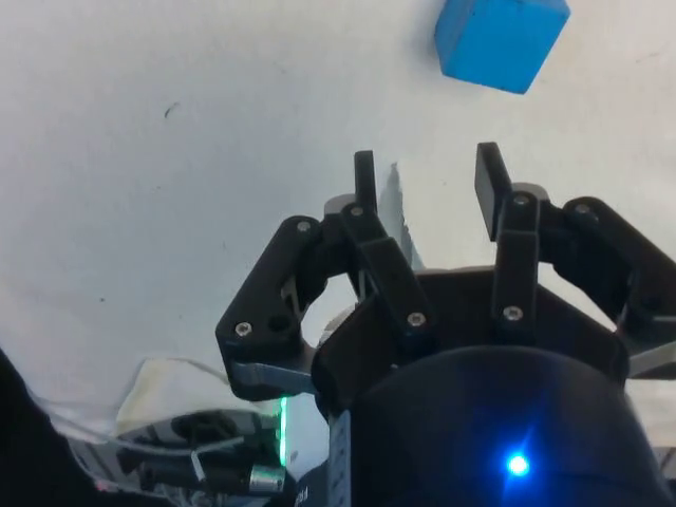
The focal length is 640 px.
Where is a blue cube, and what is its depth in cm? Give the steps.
Pixel: (499, 41)
Opposite edges: (435, 47), (552, 47)
Size in the image = 552 − 435 = 117 px
Physical size ≈ 6.3 cm
Distance = focal length × physical size / size in the image = 640 × 6.3 / 117 = 34.5 cm
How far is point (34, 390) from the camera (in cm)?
66.3
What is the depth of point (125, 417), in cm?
67.5
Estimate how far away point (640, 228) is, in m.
0.495
